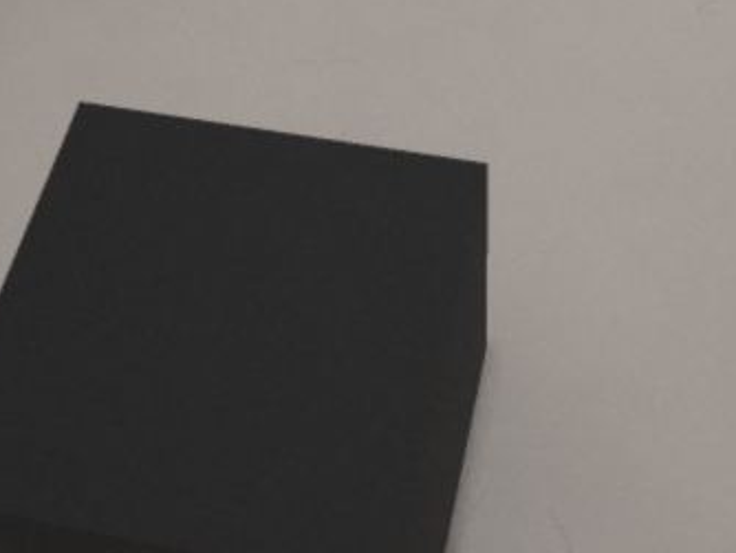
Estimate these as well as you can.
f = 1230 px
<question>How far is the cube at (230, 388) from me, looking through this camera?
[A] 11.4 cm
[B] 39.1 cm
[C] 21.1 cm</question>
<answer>[A]</answer>
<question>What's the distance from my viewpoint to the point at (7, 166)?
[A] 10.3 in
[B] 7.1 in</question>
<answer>[B]</answer>
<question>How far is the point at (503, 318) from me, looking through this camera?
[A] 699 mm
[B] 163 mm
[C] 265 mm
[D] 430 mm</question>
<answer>[B]</answer>
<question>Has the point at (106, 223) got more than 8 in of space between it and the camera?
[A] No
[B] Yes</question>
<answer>[A]</answer>
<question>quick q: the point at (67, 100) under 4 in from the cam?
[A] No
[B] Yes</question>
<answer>[A]</answer>
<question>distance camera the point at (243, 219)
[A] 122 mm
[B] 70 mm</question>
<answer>[A]</answer>
